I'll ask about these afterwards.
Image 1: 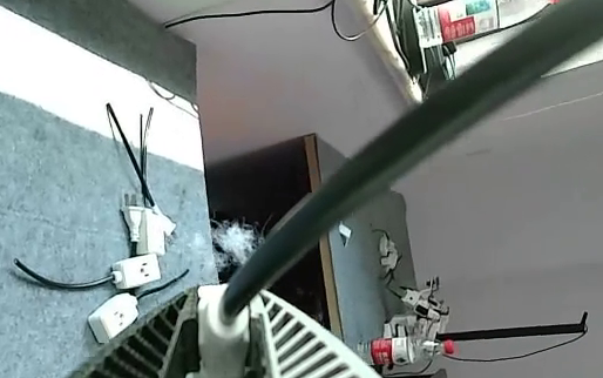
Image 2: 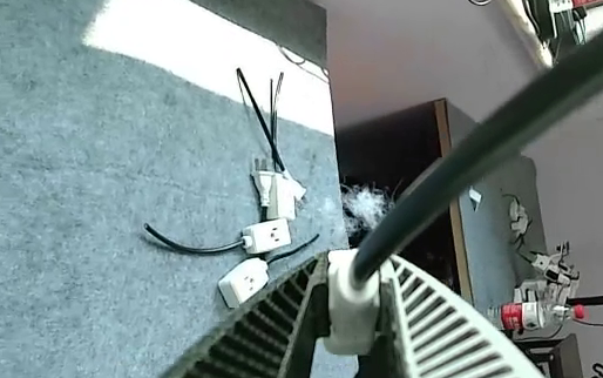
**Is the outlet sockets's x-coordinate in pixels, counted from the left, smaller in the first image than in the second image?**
Yes

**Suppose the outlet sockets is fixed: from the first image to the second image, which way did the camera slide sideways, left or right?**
Left

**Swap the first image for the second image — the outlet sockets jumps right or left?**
Right

